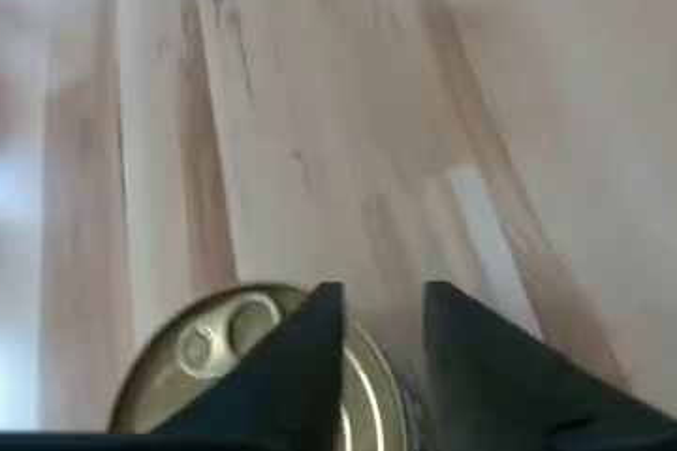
Is the gold-lidded tin at 194,350 positioned to the left or right of the gripper in this frame?
left

Up or down from the gripper's aim in the wrist cam: how far to the gold-lidded tin at 194,350? Answer in centimeters.
3.8 centimetres down

Tool tip moves 6 centimetres along its heading. Still short of the gold-lidded tin at 194,350 afterwards?
nope

